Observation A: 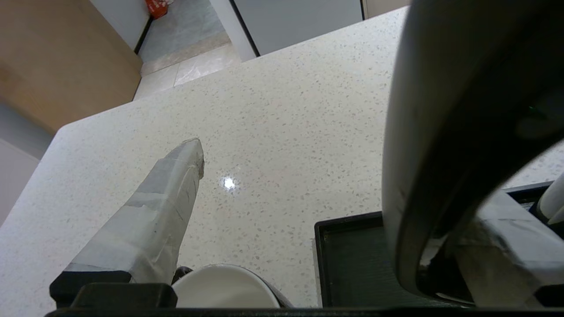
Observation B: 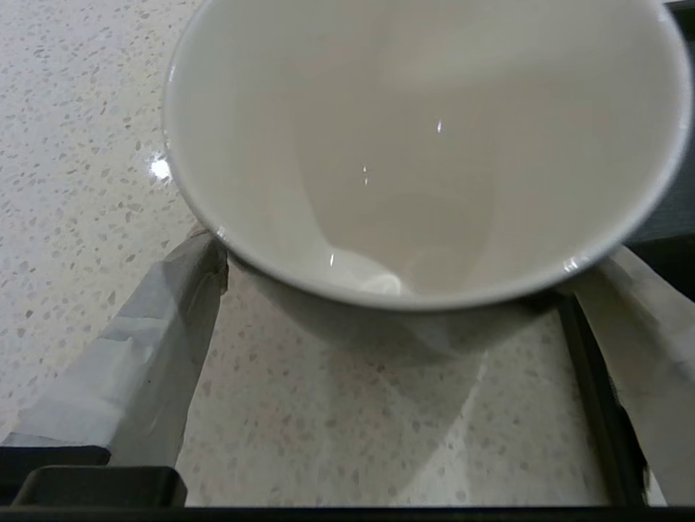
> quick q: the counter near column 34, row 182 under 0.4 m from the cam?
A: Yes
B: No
A
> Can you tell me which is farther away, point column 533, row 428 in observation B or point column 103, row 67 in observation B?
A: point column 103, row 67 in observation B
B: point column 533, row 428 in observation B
A
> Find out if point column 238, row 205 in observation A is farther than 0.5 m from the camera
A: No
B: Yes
A
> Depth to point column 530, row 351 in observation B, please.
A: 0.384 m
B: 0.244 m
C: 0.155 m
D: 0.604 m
C
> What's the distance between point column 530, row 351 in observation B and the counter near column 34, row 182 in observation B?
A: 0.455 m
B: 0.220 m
B
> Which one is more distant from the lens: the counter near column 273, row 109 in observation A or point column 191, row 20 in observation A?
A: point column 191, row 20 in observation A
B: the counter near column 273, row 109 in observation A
A
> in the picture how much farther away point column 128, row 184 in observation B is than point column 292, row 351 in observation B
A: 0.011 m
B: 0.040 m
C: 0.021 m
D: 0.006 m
B
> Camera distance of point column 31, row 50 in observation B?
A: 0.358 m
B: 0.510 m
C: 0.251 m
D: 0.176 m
C
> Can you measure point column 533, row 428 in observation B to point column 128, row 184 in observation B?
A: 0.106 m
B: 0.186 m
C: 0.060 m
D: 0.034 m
B
